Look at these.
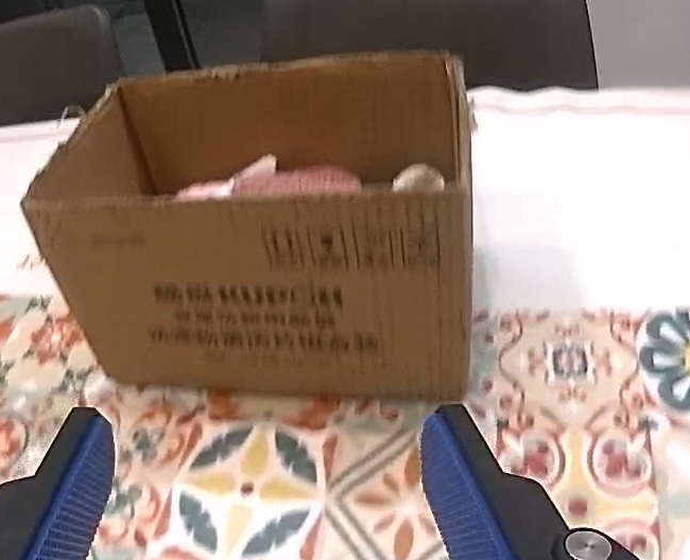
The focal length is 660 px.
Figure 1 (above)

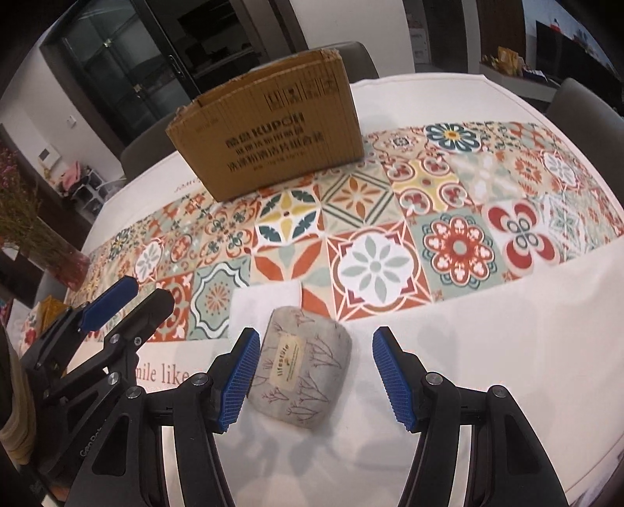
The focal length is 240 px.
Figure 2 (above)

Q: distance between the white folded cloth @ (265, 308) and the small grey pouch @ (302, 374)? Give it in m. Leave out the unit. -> 0.087
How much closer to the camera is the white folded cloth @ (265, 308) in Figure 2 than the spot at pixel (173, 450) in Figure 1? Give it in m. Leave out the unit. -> 0.137
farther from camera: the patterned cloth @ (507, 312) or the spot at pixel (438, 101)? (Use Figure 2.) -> spot at pixel (438, 101)
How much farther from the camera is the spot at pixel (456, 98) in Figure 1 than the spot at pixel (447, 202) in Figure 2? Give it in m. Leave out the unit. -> 0.114
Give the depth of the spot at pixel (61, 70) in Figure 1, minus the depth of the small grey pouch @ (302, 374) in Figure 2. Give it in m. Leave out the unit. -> 0.565
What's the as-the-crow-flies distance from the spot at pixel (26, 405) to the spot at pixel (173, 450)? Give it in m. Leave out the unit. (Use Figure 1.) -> 0.125
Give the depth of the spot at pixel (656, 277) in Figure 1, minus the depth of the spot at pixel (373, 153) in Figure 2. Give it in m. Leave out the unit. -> 0.111
